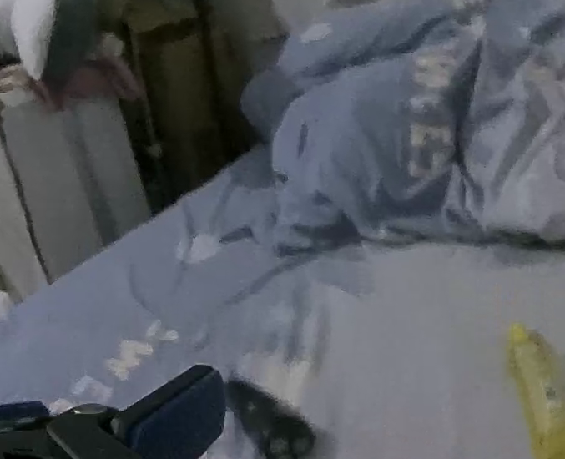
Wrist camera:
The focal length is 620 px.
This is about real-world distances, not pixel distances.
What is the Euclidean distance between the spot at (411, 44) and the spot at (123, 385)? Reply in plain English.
The straight-line distance between the spot at (411, 44) and the spot at (123, 385) is 850 mm.
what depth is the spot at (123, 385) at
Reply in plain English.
The range from the camera to the spot at (123, 385) is 760 mm.
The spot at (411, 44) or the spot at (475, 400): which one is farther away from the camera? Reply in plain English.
Of the pair the spot at (411, 44) and the spot at (475, 400), the one farther out is the spot at (411, 44).
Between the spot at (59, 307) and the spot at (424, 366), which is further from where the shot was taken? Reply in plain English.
Measured from the camera, the farther of the spot at (424, 366) and the spot at (59, 307) is the spot at (59, 307).
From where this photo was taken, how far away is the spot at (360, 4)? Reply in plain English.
The spot at (360, 4) is at a depth of 1449 mm.
